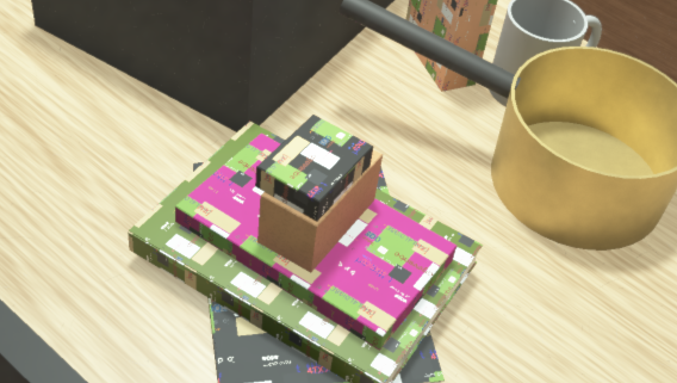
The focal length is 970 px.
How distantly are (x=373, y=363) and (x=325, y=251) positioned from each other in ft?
0.303

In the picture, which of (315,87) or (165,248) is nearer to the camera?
(165,248)

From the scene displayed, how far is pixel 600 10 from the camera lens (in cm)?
255.4

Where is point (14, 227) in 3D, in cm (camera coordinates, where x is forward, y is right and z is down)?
(80.6, -26.4, 2.9)

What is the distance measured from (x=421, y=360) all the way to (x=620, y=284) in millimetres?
205

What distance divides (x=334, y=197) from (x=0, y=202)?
0.998ft

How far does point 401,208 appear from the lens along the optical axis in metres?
0.814

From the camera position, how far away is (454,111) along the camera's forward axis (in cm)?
95.9

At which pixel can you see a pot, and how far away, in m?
(581, 124), 0.959 m

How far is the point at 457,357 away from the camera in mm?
761

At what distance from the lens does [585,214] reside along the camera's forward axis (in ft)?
2.684

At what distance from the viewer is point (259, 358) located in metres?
0.729

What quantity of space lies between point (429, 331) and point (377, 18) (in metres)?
0.283

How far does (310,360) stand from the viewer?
73.2 centimetres

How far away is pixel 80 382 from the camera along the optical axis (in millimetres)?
498

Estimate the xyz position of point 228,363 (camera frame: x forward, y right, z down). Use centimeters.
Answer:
(72.3, -8.1, 12.7)
